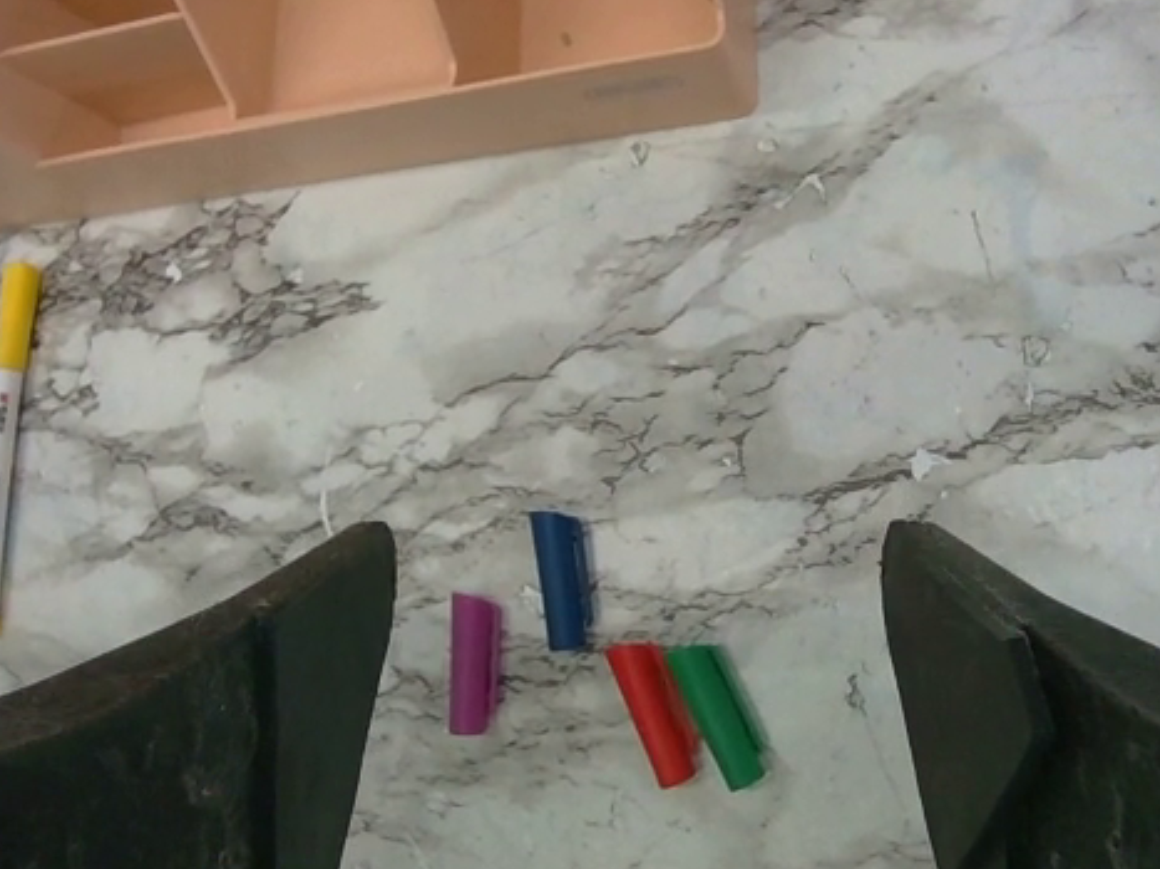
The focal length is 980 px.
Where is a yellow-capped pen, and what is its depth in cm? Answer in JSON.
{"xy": [23, 281], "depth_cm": 37.0}
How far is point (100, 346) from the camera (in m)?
0.365
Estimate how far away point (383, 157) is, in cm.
32.9
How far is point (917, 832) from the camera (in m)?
0.256
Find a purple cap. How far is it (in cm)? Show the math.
Location: (475, 616)
Edges: (475, 597), (475, 733)
Size in pixels = 733 - 597 = 136 px
Real size ≈ 4.0 cm
Distance = focal length · real size / size in pixels = 980 · 4.0 / 136 = 28.8 cm
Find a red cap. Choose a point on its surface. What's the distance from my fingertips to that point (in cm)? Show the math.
Where the fingertips would meet: pixel (637, 542), depth ≈ 14.9 cm
Red cap: pixel (659, 713), depth ≈ 27.2 cm
Forward = object depth - fingertip depth = 27.2 - 14.9 = 12.3 cm
Right of the fingertips ≈ 0.0 cm
Down from the fingertips ≈ 6.3 cm
Distance = √(forward² + right² + down²) = √(12.3² + 0.0² + 6.3²) = 13.8 cm
